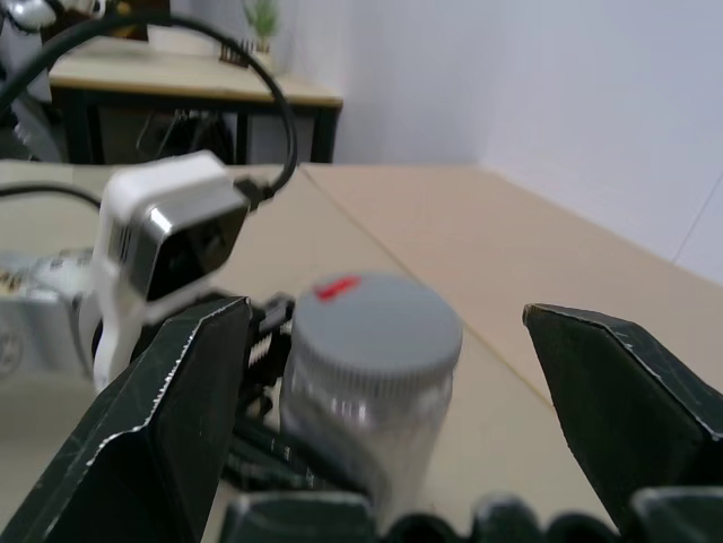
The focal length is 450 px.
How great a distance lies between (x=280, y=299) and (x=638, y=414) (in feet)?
0.543

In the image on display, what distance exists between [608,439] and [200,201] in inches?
5.40

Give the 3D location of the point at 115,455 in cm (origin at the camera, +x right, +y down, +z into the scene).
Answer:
(-3.1, 2.4, 5.7)

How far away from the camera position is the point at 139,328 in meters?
0.174

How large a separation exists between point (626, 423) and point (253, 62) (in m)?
0.244

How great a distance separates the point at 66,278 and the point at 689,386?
234 mm

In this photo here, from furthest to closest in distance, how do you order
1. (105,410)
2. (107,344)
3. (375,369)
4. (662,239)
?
(662,239) > (107,344) > (375,369) > (105,410)

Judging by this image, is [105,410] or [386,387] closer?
[105,410]

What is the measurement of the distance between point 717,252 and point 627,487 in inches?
25.94

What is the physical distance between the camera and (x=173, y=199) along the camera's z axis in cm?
14.9

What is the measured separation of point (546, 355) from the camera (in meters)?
0.094

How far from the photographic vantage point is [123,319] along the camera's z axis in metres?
0.167

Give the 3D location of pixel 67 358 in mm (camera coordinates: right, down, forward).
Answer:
(-138, 41, 210)

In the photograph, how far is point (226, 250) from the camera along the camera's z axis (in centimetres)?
18.2

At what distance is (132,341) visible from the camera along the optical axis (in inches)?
6.85

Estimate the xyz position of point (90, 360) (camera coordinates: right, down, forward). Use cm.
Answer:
(-12.5, 4.2, 20.9)

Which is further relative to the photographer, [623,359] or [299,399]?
[299,399]

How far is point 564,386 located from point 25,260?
249 millimetres

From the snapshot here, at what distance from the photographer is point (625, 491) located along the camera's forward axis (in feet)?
0.230

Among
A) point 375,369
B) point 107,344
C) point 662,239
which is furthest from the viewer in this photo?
point 662,239

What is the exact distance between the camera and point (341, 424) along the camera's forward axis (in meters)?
0.129

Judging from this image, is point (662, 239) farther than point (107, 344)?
Yes

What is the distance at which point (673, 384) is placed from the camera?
0.208ft
